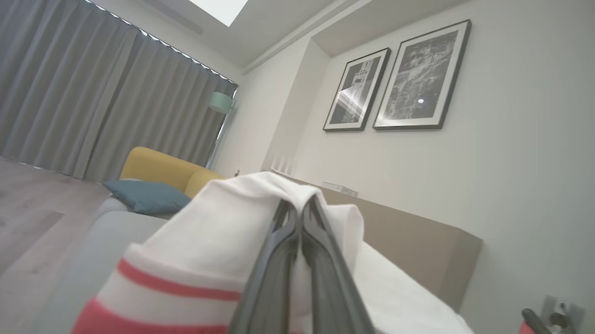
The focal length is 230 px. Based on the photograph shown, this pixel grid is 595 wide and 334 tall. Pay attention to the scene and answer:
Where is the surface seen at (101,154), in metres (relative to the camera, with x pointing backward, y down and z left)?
(-2.868, -0.293, 2.549)

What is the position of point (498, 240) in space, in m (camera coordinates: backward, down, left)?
(-0.811, 0.233, -0.739)

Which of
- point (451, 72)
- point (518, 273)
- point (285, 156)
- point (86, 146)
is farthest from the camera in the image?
point (86, 146)

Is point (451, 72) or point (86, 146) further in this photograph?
point (86, 146)

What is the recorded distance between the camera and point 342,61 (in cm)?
202.3

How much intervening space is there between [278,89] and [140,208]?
1605mm

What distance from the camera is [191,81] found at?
3335 mm

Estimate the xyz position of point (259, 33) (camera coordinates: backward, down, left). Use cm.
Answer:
(-263.2, -169.5, 45.3)

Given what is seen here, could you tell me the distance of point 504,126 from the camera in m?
0.91

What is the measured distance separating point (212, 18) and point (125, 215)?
8.401 ft

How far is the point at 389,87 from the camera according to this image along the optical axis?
1.45 meters

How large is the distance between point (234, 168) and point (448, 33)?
2.12 meters

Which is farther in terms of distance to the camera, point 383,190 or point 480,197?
point 383,190

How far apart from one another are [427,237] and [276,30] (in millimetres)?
2593

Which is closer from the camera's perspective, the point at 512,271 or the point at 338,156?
the point at 512,271

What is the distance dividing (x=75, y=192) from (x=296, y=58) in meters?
2.62

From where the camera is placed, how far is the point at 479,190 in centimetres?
91.2

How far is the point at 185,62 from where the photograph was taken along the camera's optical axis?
326.7cm

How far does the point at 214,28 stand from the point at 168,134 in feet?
5.15

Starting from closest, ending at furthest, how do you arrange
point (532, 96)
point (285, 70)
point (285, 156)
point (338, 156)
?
1. point (532, 96)
2. point (338, 156)
3. point (285, 156)
4. point (285, 70)

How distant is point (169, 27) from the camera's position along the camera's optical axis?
3.05 meters

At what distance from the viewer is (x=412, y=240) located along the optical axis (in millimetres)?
803

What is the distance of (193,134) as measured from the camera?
11.293 feet
